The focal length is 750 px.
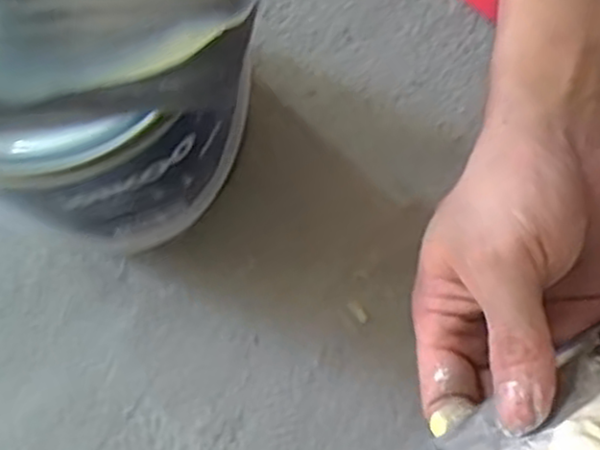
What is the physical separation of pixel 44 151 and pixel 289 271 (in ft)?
0.600

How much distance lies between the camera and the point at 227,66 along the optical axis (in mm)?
281

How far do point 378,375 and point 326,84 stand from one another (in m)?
0.172

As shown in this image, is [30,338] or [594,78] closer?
[594,78]

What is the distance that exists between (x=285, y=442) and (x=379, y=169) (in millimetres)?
162

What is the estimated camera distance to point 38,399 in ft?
1.352

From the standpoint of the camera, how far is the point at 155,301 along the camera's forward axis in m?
0.425

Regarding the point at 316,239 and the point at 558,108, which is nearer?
the point at 558,108

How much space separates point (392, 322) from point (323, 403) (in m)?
0.058

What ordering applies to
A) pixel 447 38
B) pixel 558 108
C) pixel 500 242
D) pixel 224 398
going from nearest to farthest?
pixel 500 242, pixel 558 108, pixel 224 398, pixel 447 38

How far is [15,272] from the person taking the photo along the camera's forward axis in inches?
16.61

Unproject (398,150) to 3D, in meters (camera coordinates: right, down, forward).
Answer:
(0.058, -0.044, 0.444)

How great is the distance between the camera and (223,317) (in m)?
0.422

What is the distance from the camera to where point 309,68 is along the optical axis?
1.486ft

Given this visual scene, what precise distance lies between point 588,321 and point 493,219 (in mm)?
71

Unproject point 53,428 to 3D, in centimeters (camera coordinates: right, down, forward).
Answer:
(-13.4, 11.0, 41.0)

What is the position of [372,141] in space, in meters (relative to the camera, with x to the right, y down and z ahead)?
(0.042, -0.049, 0.444)

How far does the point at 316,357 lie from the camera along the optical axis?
0.420 metres

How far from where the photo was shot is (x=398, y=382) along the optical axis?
0.417m

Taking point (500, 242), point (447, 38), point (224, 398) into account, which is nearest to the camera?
point (500, 242)

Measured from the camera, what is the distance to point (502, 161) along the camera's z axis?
290 millimetres

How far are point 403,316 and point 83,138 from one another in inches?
8.62

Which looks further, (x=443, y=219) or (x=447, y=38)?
(x=447, y=38)
